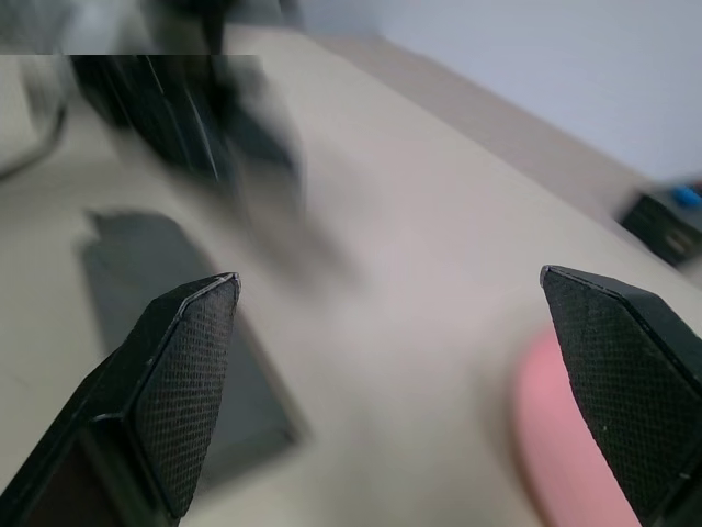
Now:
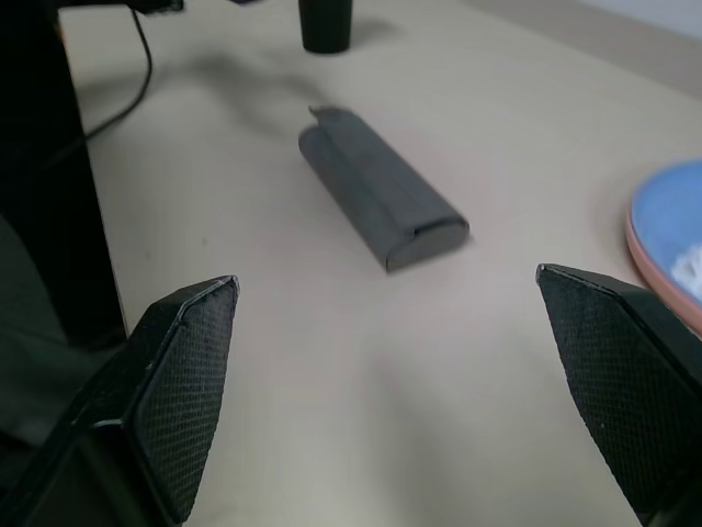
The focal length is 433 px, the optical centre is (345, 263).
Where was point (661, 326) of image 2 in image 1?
on the gripper
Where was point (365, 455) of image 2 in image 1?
out of view
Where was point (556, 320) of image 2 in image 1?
on the gripper
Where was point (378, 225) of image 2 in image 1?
hidden
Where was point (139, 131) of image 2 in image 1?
out of view
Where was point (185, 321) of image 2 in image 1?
on the gripper
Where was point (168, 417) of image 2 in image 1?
on the gripper
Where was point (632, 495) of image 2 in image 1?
on the gripper
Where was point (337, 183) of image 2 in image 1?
hidden
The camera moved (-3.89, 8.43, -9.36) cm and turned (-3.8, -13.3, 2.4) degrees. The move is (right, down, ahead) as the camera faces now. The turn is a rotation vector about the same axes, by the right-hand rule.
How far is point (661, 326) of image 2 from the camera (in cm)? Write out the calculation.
Match in image 1: it moves with the camera, so can't triangulate
Depth by eye ≈ 6.7 cm
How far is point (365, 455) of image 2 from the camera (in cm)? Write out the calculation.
Match in image 1: out of view, so can't triangulate
Depth by eye ≈ 20.3 cm
